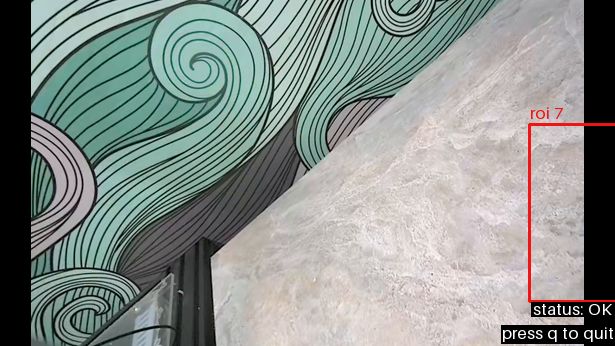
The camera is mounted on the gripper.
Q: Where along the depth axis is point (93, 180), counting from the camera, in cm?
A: Approx. 62.6cm
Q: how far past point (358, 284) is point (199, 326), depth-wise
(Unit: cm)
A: Approx. 14.5cm
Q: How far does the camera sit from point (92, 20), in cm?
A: Approx. 54.4cm
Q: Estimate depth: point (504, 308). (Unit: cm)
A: Approx. 27.6cm
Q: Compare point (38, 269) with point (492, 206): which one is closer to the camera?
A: Point (492, 206)
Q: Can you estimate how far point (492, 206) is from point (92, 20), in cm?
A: Approx. 50.4cm
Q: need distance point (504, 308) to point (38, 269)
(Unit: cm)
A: Approx. 65.7cm
